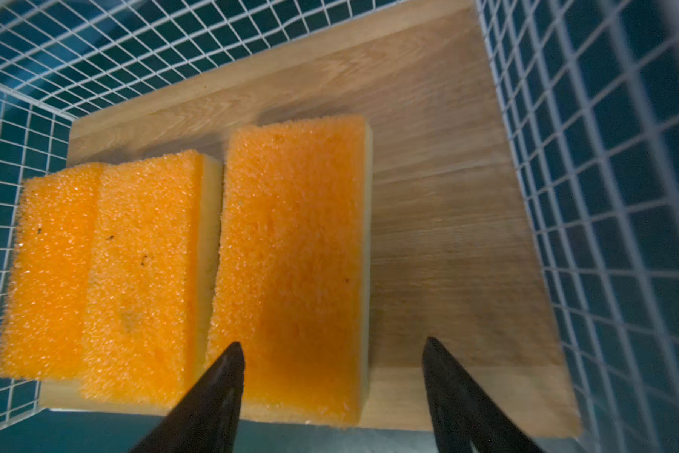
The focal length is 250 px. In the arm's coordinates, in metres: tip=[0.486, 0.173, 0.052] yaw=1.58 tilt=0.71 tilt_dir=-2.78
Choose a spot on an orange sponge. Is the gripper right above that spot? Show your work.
Orange sponge: pixel (292, 282)
Spot straight below the gripper: (333, 351)
Gap right in the picture ≈ -0.019 m
Gap up in the picture ≈ 0.025 m
Picture right, in the arm's axes = (cos(yaw), sin(yaw)) = (cos(1.58), sin(1.58)) = (-0.009, 1.000)
Picture up, in the arm's axes = (-sin(yaw), cos(yaw)) = (-1.000, -0.009)
Move = gap right × picture right + gap up × picture up = -0.019 × (-0.009, 1.000) + 0.025 × (-1.000, -0.009) = (-0.025, -0.019) m
New position = tip + move = (0.486, 0.173) + (-0.025, -0.019) = (0.461, 0.154) m
Distance to move = √((-0.025)² + (-0.019)²) = 0.031 m
Lined up (within 0.02 m)? 0.031 ≥ 0.02, so no
